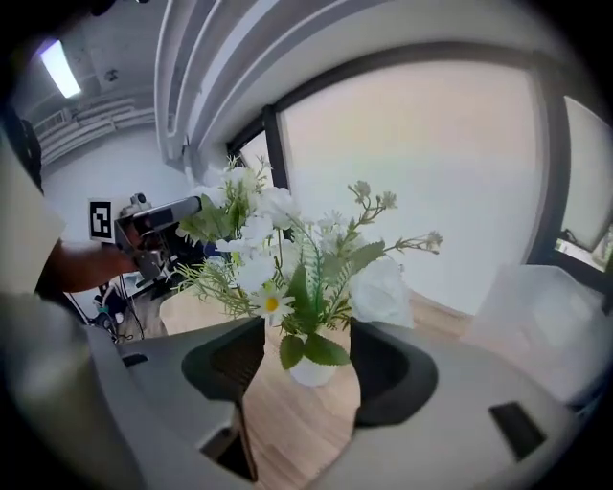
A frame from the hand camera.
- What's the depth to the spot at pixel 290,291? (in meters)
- Roughly 0.101 m from the viewpoint.
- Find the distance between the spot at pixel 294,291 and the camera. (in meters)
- I'd estimate 0.102 m.
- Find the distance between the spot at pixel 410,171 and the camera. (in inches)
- Its depth is about 19.5 in.
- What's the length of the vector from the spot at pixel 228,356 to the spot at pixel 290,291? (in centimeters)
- It comes to 5.8 cm.
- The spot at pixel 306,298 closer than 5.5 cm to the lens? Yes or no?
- no
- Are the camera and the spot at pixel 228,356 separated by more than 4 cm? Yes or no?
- yes
